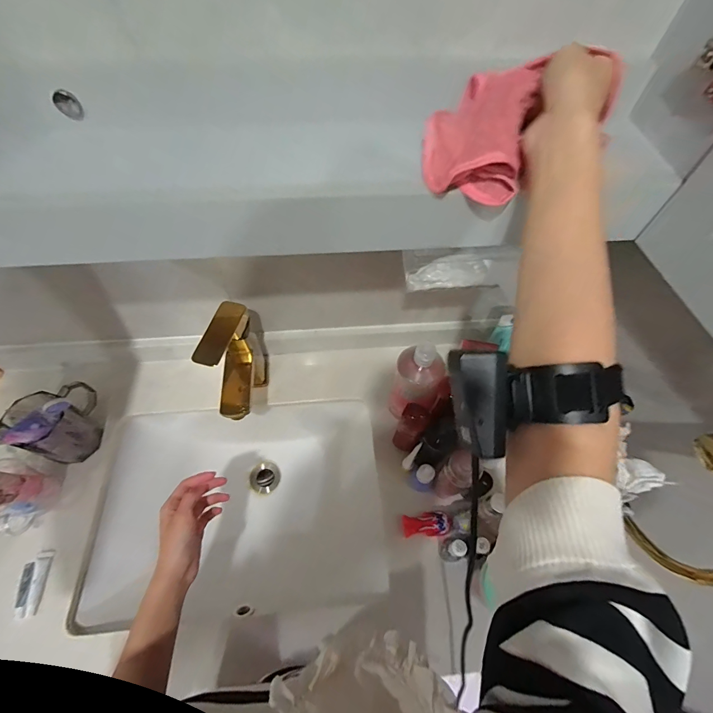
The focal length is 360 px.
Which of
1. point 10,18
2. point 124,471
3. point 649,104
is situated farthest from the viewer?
point 124,471

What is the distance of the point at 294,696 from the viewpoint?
19.1cm

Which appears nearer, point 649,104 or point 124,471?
point 649,104

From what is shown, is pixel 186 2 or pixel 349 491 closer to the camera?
pixel 186 2

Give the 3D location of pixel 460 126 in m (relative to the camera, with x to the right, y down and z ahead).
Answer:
(0.083, -0.184, 0.291)

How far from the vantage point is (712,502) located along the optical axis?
373mm

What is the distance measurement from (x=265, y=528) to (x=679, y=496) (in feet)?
1.97

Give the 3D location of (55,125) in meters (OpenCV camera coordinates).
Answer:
(-0.261, -0.200, 0.316)

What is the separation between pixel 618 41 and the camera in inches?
12.65

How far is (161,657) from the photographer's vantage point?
0.38m

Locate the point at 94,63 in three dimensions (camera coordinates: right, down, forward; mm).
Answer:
(-217, -243, 302)

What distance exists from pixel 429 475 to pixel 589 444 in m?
0.32

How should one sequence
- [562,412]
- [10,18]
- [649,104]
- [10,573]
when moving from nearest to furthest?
[562,412] < [10,18] < [649,104] < [10,573]

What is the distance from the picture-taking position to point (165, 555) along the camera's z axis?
15.84 inches

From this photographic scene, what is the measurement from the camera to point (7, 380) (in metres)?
0.64

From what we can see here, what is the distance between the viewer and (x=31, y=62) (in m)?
0.29

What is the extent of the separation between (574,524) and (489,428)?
0.07 metres

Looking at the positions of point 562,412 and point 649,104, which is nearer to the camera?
point 562,412

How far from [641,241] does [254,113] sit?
0.39m

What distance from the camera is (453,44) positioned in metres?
0.31

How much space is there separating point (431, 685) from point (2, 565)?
0.62 m

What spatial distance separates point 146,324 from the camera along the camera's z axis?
1.964ft

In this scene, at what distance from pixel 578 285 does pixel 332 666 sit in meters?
0.27
